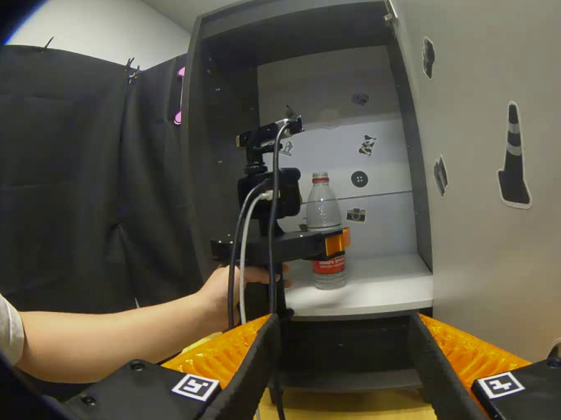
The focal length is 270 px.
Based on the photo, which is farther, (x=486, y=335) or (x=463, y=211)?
(x=463, y=211)

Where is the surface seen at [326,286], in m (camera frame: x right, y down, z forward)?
(0.082, 0.163, 0.471)

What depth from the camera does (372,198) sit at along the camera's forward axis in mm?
629

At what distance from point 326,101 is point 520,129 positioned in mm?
618

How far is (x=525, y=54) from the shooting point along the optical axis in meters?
0.06

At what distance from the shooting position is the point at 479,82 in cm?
11.8

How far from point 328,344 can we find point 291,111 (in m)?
0.69

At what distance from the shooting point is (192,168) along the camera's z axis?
41.8cm

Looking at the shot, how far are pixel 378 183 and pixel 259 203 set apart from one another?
401 mm

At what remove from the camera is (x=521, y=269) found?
10.1 centimetres

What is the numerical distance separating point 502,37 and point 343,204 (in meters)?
0.59

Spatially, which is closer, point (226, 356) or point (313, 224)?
point (226, 356)

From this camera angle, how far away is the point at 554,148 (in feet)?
0.21

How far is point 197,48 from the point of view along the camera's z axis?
40.3cm

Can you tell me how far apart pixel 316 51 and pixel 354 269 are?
0.66 m

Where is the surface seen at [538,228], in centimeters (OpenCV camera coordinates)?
(12.7, 1.1, 8.5)

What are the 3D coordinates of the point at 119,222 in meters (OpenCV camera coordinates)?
(-0.764, 0.062, 1.066)

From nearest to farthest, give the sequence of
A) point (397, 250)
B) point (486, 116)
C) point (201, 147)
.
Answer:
1. point (486, 116)
2. point (201, 147)
3. point (397, 250)

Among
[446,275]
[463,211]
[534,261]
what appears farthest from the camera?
[446,275]

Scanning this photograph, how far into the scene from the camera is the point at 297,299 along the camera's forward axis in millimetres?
454

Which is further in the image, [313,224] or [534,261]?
[313,224]

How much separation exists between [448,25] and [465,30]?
34 millimetres

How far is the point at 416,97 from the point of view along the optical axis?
28.7cm
